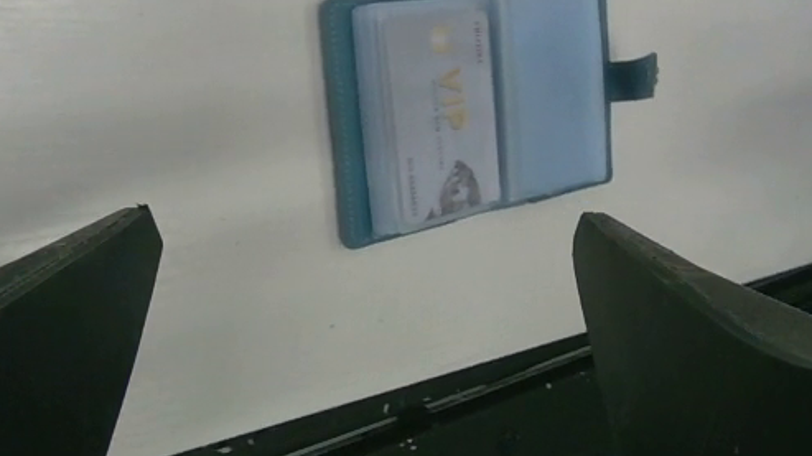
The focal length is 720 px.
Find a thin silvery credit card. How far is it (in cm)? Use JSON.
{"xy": [435, 43], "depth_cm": 30.0}
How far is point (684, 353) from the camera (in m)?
0.093
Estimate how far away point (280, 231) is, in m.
0.287
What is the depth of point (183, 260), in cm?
26.7
